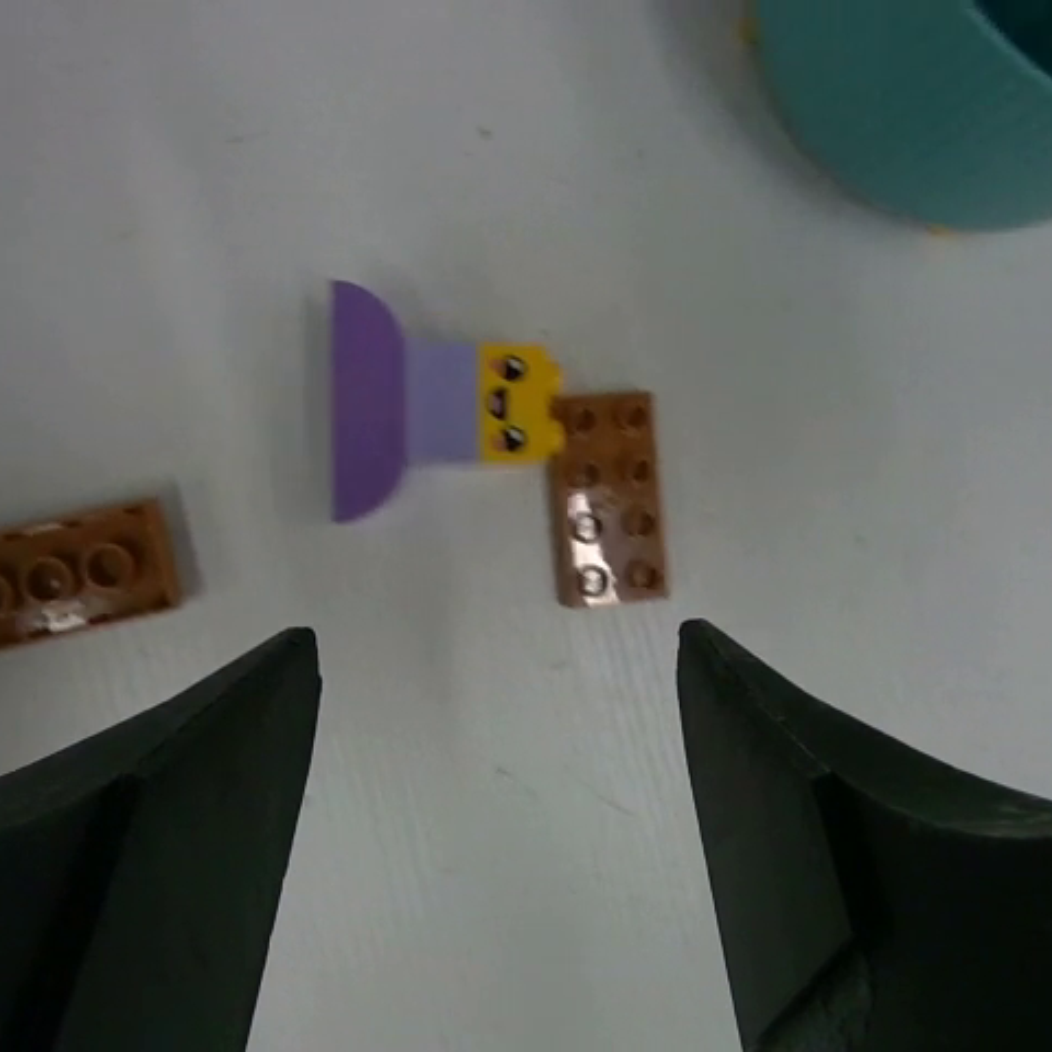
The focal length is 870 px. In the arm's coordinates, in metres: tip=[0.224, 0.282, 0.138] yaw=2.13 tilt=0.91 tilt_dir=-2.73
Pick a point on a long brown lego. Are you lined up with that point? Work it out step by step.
Long brown lego: pixel (1, 590)
Spot straight below the gripper: (440, 606)
Gap right in the picture ≈ -0.120 m
Gap up in the picture ≈ 0.007 m
Picture right, in the arm's axes = (cos(yaw), sin(yaw)) = (cos(2.13), sin(2.13)) = (-0.531, 0.848)
Picture up, in the arm's axes = (-sin(yaw), cos(yaw)) = (-0.848, -0.531)
Move = gap right × picture right + gap up × picture up = -0.120 × (-0.531, 0.848) + 0.007 × (-0.848, -0.531) = (0.058, -0.105) m
Target = tip + move = (0.224, 0.282) + (0.058, -0.105) = (0.282, 0.177) m
Distance to move = √(0.058² + (-0.105)²) = 0.120 m
Lined up (within 0.02 m)? 0.120 ≥ 0.02, so no
